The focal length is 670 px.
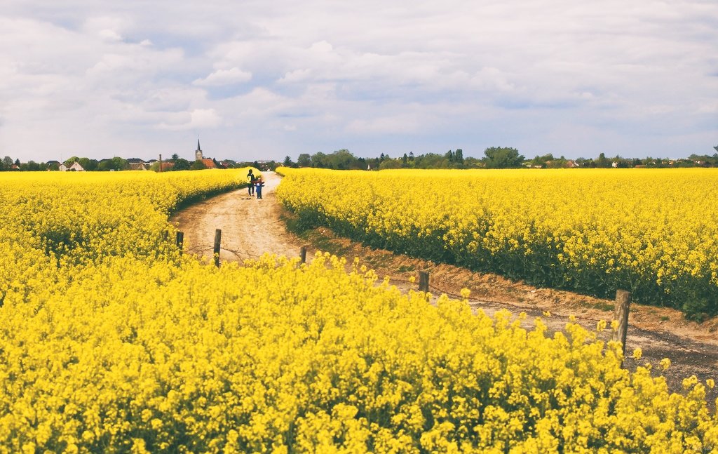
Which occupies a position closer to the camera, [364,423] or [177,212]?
[364,423]

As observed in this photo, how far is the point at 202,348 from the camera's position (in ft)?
24.8

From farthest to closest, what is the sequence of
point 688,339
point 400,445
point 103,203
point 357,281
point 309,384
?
point 103,203 > point 688,339 > point 357,281 > point 309,384 > point 400,445

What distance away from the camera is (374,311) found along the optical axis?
978 centimetres

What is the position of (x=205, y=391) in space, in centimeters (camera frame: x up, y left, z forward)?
(-173, 162, 700)

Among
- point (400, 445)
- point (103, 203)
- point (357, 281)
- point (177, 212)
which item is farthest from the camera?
point (177, 212)

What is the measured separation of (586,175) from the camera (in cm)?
4856

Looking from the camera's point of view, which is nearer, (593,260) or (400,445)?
(400,445)

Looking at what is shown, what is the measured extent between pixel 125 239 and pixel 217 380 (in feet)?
43.2

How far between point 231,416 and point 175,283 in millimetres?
4752

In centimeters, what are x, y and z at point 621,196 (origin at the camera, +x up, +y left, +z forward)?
(120, -1024, 2598)

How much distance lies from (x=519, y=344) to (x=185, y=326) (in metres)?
4.23

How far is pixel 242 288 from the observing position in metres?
11.0

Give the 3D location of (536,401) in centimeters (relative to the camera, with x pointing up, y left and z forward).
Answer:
(-198, -200, 754)

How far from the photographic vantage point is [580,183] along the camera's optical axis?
34781mm

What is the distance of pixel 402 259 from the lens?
2325 centimetres

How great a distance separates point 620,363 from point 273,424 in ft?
15.6

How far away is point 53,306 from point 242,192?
40007 millimetres

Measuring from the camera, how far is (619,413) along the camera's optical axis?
7121 mm

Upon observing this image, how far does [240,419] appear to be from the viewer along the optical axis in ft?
22.3

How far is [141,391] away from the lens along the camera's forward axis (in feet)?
22.4

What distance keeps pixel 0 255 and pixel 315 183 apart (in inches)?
869

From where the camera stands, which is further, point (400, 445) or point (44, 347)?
point (44, 347)
